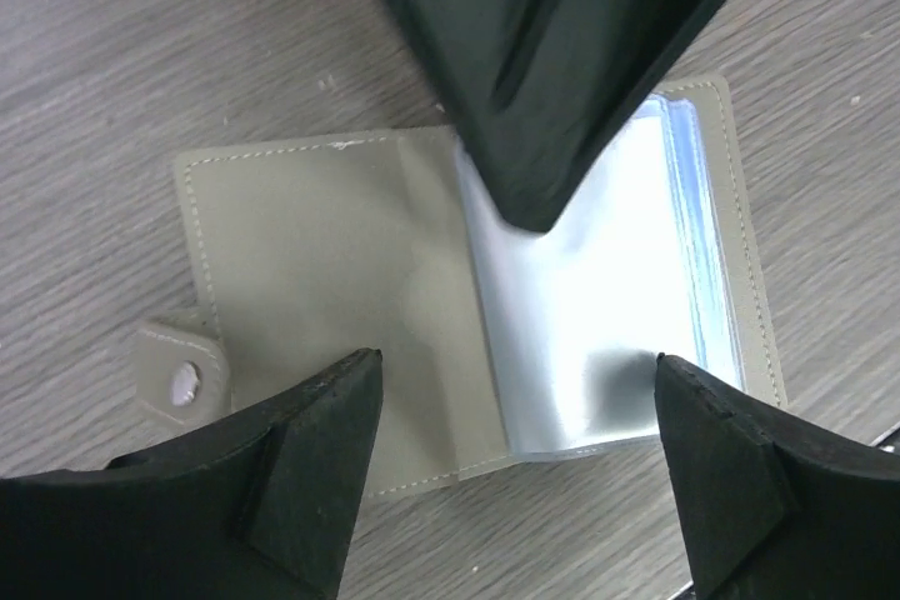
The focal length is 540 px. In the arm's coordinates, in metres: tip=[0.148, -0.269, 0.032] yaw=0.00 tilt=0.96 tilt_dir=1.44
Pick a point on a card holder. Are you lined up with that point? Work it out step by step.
Card holder: at (344, 265)
Where the gripper would land if lowered vertically: (515, 367)
Error right in the picture ≈ -0.048 m
Error up in the picture ≈ 0.030 m
Picture right, in the arm's axes = (cos(yaw), sin(yaw)) = (cos(0.00), sin(0.00)) = (1.000, 0.000)
Picture up, in the arm's axes = (-sin(yaw), cos(yaw)) = (0.000, 1.000)
Move = error right * picture right + error up * picture up = -0.048 * (1.000, 0.000) + 0.030 * (0.000, 1.000) = (-0.048, 0.030) m
Target = tip + move = (0.148, -0.269) + (-0.048, 0.030) = (0.100, -0.239) m
Length of the move = sqrt((-0.048)^2 + 0.030^2) = 0.057 m
Lined up (within 0.02 m)? 0.057 >= 0.02, so no
